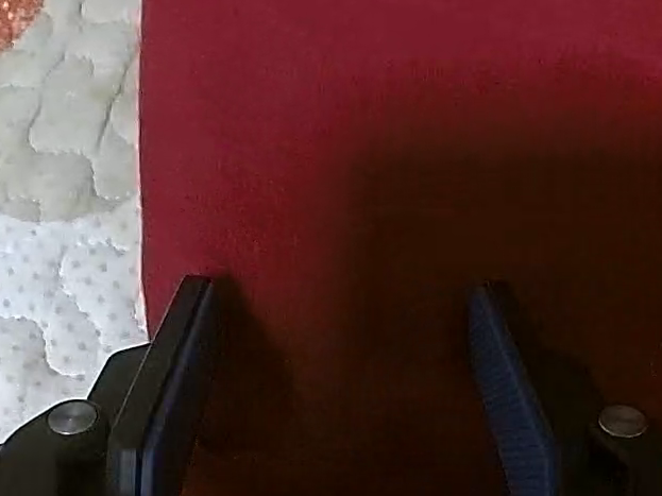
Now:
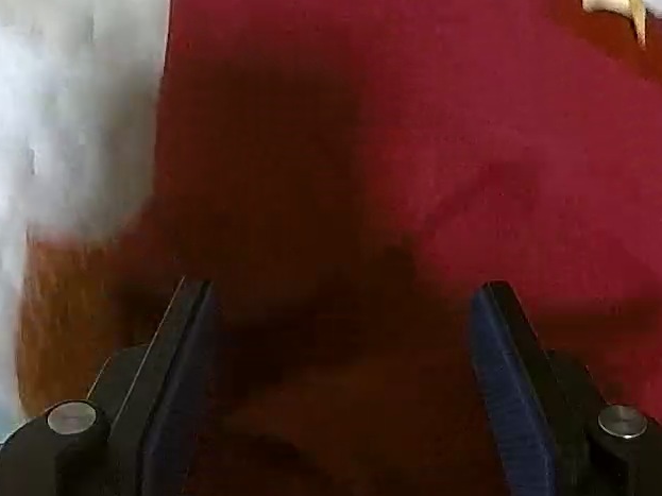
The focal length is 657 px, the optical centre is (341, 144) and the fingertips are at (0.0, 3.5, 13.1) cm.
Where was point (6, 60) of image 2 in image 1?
[4, 240]
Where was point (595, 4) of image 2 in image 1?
out of view
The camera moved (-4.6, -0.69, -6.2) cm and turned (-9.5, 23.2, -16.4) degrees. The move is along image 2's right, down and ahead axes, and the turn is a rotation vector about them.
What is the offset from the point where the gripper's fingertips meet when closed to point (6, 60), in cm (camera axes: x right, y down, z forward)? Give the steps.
In image 1: (4, 240)
Lens distortion: large, but it mostly cancels out here
Without the rotation = (4, 240) rotated by (9.5, -23.2, 16.4) degrees = (-453, -41)
Shift in x = -453 - 6 = -459 px
Pixels from centre = -453 - 341 = -794 px
Depth = (focal length · move right - pixels from centre · move ahead) / shift = (657 · (-4.6) - (-794) · (-6.2)) / (-459) = (-3022.2 - 4922.8) / (-459) = -7945 / (-459) = 17.3 cm
Right of the camera ≈ -9.8 cm
Down from the camera ≈ -2.5 cm
From the fingertips = (right, down, depth) - fingertips = (-9.8, -2.5, 17.3) - (0.0, 3.5, 13.1) = (-9.8, -6.0, 4.2) cm
Would the fingertips close on that exact spot? no
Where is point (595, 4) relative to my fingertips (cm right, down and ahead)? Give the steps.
In image 1: out of view, so can't triangulate
Depth ≈ 29.1 cm
Right of the camera ≈ 12.1 cm
Down from the camera ≈ -6.7 cm
From the fingertips = (right, down, depth) - fingertips = (12.1, -6.7, 29.1) - (0.0, 3.5, 13.1) = (12.1, -10.2, 16.0) cm
Would the fingertips close on that exact spot? no
